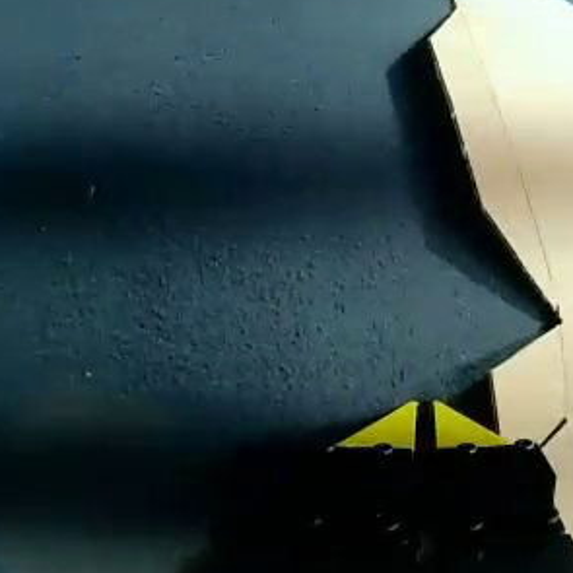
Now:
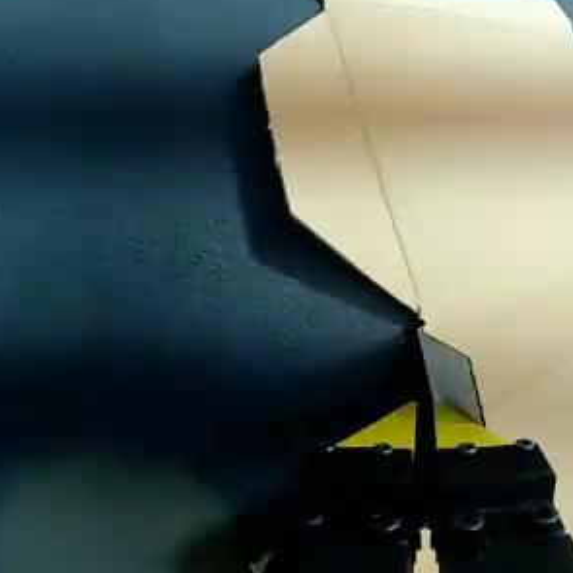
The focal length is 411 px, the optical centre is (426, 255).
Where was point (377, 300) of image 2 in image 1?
[525, 297]
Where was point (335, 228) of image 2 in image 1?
[501, 227]
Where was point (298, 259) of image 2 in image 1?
[467, 255]
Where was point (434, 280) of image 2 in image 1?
[564, 282]
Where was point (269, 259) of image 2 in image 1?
[443, 253]
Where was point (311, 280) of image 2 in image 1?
[478, 277]
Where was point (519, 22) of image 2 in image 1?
out of view
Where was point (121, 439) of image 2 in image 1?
[286, 467]
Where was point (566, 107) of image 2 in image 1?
out of view
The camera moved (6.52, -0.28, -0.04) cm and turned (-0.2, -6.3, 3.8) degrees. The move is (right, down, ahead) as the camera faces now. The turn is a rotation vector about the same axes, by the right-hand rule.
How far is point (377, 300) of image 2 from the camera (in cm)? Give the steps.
In image 1: (525, 297)
Lens distortion: small
With the camera's turn undone = (525, 297) rotated by (0.2, 6.3, -3.8) degrees = (577, 289)
Disparity in x = 577 - 377 = 200 px
Pixels from centre = 577 - 426 = 151 px
Depth = (focal length * move right - pixels from centre * move ahead) / disparity = (411 * 6.52 - 151 * (-0.04)) / 200 = (2679.72 - (-6.04)) / 200 = 2685.76 / 200 = 13.4 cm
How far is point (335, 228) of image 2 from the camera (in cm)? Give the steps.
In image 1: (501, 227)
Lens distortion: small
With the camera's turn undone = (501, 227) rotated by (0.2, 6.3, -3.8) degrees = (547, 218)
Disparity in x = 547 - 335 = 212 px
Pixels from centre = 547 - 426 = 121 px
Depth = (focal length * move right - pixels from centre * move ahead) / disparity = (411 * 6.52 - 121 * (-0.04)) / 212 = (2679.72 - (-4.84)) / 212 = 2684.56 / 212 = 12.7 cm
